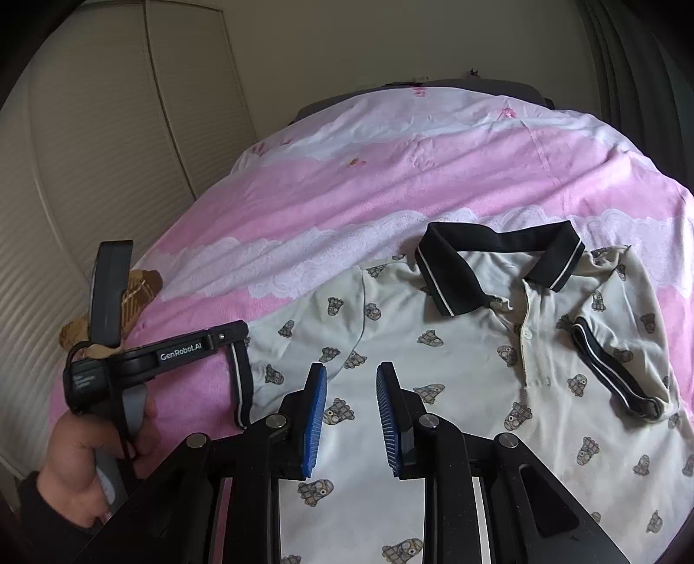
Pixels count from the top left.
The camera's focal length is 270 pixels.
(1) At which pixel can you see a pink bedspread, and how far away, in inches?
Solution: <347, 191>, 16.5 inches
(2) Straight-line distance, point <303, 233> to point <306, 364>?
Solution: 7.9 inches
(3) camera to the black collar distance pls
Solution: 9.9 inches
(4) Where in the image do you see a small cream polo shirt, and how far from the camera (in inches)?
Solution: <456, 360>, 7.5 inches
